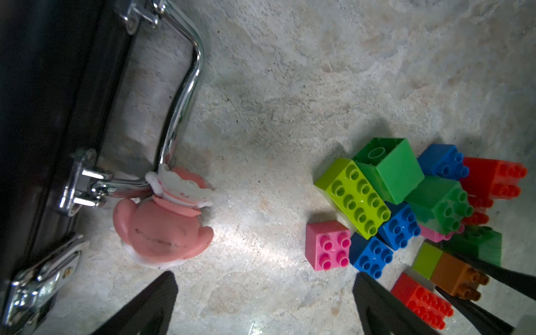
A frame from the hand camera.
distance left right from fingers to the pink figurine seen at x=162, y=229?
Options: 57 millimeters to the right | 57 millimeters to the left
57 millimeters to the left
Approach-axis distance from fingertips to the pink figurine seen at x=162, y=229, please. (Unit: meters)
0.018 meters
